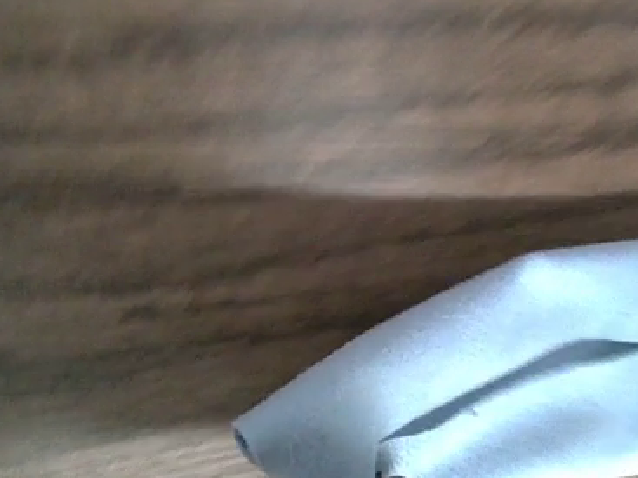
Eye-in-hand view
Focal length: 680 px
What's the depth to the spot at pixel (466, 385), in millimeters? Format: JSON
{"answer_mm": 103}
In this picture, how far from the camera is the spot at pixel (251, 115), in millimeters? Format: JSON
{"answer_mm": 85}
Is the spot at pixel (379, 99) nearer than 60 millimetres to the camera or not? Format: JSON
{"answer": false}
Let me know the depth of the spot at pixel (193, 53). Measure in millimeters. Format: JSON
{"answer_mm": 80}
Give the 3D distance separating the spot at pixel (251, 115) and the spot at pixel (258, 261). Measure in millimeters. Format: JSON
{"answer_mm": 20}
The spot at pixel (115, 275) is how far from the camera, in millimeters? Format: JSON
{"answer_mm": 89}
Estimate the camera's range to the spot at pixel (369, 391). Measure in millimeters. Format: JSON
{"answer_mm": 90}
